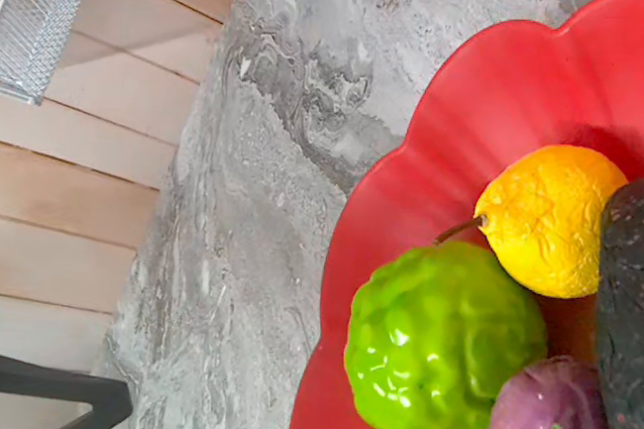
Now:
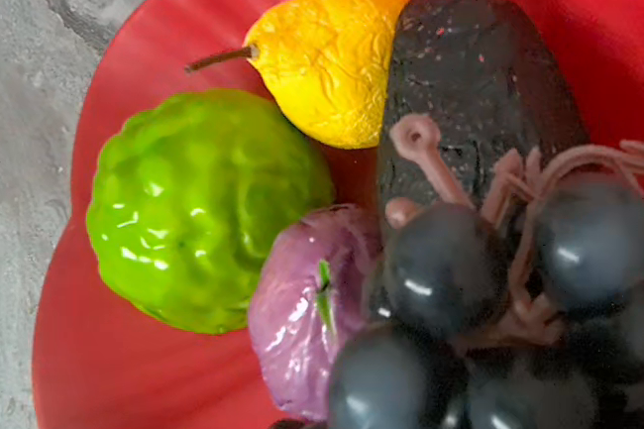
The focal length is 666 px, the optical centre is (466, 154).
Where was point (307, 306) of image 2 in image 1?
out of view
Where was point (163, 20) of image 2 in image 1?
[397, 173]
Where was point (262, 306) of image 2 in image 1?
out of view
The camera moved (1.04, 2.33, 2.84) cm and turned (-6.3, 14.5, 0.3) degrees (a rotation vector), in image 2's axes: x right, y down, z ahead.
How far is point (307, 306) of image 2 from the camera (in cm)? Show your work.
Same point in image 1: out of view, so can't triangulate
Depth by eye: about 16.5 cm
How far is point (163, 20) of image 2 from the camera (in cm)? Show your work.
Same point in image 1: (397, 173)
Lens distortion: small, but non-square pixels can throw off triangulation
Depth by eye: about 24.6 cm
